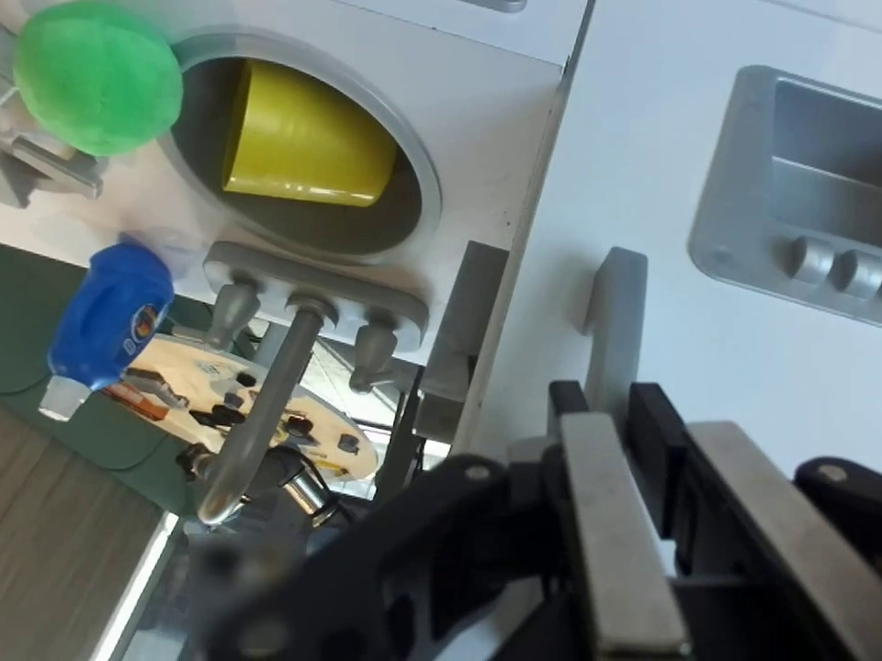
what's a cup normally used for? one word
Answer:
drinking
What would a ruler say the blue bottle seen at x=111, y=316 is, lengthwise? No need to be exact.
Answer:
133 millimeters
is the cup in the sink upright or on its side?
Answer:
on its side
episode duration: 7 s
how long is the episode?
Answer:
7 s
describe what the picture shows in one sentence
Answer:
A robot gripper is next to a grey handle on a white toy kitchen unit, with a yellow cup in the sink and a green object and a blue bottle nearby.
